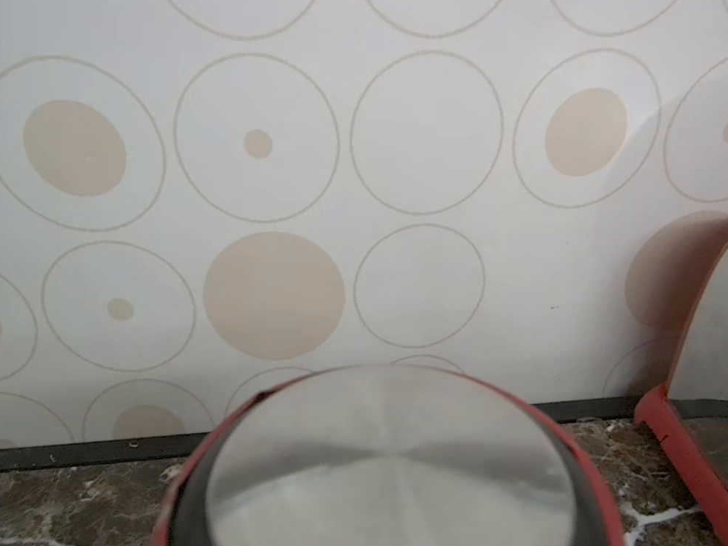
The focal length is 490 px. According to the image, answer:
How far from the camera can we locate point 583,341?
1.385 ft

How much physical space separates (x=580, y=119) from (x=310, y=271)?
0.215m

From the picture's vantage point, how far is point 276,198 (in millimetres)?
339

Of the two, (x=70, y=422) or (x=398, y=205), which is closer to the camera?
(x=398, y=205)

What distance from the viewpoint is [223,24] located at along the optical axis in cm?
28.4

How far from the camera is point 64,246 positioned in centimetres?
34.3

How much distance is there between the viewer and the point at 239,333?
0.390 metres

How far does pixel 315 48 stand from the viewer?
294 millimetres

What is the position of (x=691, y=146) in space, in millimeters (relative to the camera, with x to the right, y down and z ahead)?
(237, -86, 345)

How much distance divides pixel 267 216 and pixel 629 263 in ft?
0.937

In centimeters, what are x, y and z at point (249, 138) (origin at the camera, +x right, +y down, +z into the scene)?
(-7.3, -8.1, 31.7)

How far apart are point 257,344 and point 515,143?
240mm

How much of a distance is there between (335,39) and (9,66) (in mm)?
185

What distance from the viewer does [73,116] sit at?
0.302 m

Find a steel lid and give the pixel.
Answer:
[391, 503]

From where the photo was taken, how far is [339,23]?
11.32 inches

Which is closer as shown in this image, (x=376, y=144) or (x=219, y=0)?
(x=219, y=0)

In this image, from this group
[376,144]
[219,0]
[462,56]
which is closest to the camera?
[219,0]
